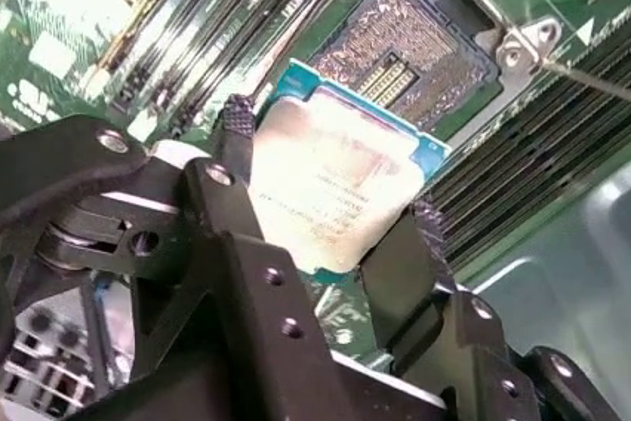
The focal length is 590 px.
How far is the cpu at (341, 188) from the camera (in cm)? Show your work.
Actual size ≈ 4.2 cm
Endpoints: (253, 137), (395, 219)
Size in the image = √((395 - 253)² + (219 - 137)²) = 164 px
Distance = focal length · actual size / size in the image = 590 · 4.2 / 164 = 15.1 cm
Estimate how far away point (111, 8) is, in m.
0.195
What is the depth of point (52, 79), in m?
0.210
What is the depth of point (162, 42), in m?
0.197
